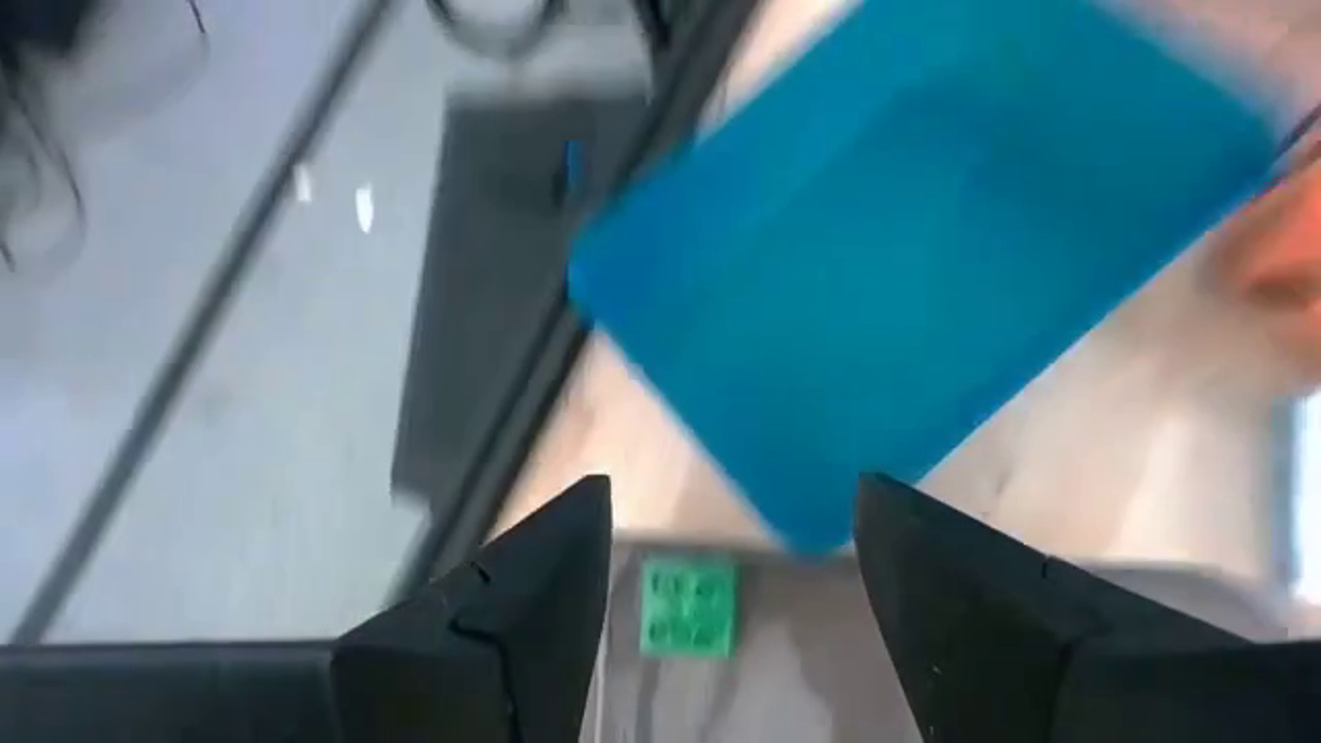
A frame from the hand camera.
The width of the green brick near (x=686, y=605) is 3.3 centimeters.
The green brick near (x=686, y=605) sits 22.9 centimeters from the camera.
